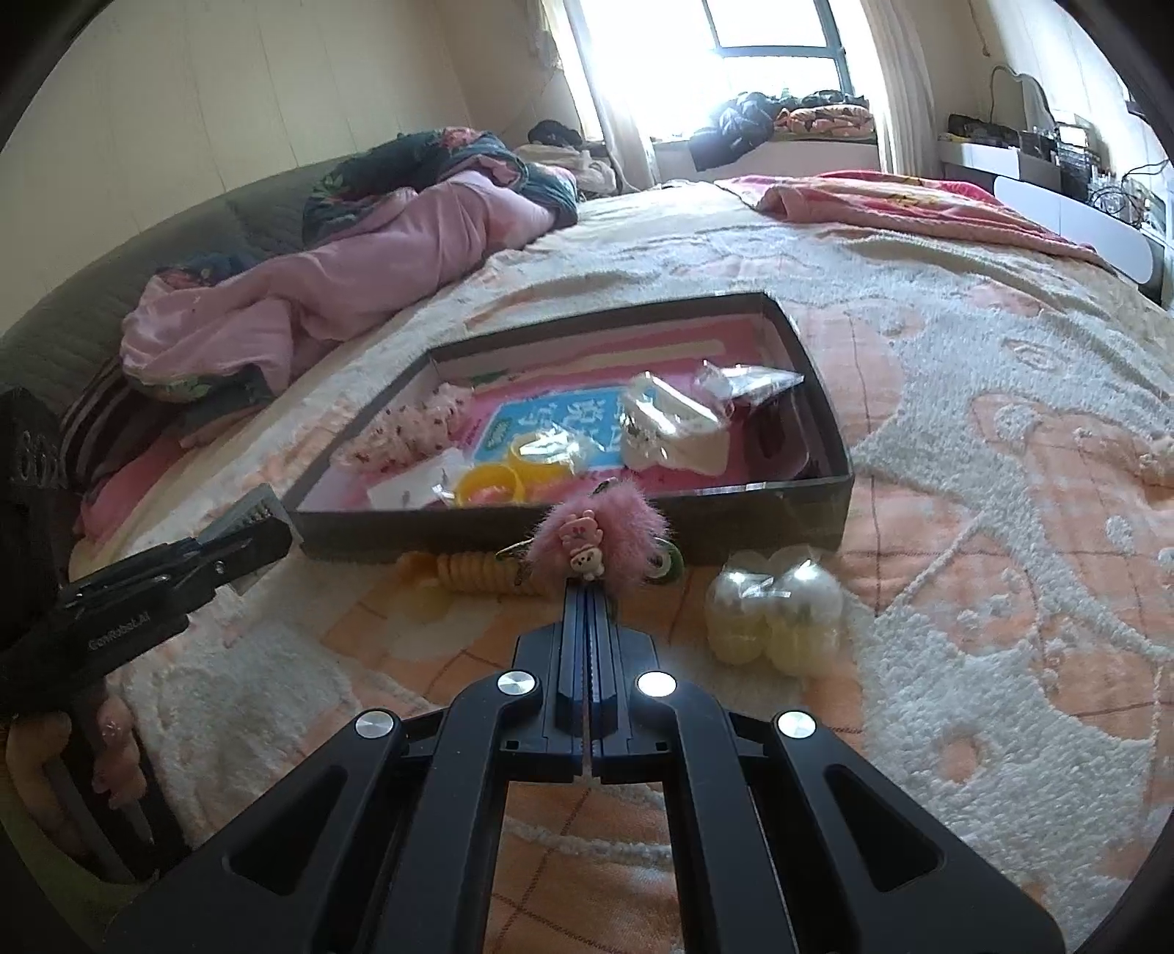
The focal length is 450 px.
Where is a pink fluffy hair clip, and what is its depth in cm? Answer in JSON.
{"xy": [605, 534], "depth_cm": 12.2}
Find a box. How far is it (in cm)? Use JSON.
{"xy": [792, 488], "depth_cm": 14.1}
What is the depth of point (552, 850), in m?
0.10
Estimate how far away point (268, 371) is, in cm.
60.6
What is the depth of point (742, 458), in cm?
20.2
